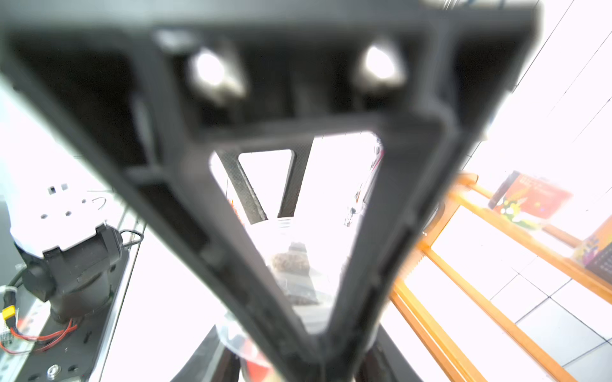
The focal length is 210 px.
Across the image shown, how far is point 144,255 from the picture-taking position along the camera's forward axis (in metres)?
0.427

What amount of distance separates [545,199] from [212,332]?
0.334 metres

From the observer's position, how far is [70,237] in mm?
252

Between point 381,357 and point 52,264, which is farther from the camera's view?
point 52,264

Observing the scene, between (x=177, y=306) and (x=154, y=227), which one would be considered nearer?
(x=154, y=227)

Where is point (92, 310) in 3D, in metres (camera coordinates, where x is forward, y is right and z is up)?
(0.316, -0.303, -0.165)

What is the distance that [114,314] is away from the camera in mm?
333

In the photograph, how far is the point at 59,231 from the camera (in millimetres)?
245

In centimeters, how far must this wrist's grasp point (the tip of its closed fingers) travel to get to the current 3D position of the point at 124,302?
40.2

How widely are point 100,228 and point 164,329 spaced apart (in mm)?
176

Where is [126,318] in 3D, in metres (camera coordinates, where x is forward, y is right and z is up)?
(0.335, -0.268, -0.186)

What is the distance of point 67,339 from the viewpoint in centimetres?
29.0

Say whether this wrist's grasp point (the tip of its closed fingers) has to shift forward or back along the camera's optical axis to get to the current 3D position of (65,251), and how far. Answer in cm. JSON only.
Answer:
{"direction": "forward", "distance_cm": 15.7}

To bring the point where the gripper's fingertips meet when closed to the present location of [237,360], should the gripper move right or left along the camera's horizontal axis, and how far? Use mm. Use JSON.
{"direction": "left", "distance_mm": 21}

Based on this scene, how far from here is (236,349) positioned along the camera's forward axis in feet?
0.225

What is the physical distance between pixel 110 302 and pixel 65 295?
75 mm

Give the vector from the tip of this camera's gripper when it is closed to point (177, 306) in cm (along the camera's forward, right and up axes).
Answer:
(27.2, -20.6, -13.4)

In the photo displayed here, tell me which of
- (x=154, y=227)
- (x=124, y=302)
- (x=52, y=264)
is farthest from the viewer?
(x=124, y=302)

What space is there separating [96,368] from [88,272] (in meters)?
0.125

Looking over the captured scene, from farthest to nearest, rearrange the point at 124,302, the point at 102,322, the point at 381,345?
the point at 124,302 → the point at 102,322 → the point at 381,345

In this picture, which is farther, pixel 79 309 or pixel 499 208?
pixel 79 309

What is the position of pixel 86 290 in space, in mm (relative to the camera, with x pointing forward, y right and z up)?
(295, -291, -129)

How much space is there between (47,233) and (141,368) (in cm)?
20.2

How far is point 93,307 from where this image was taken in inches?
12.45

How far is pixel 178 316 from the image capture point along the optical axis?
35.6 cm

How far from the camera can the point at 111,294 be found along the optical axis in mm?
352

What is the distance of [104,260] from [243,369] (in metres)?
0.302
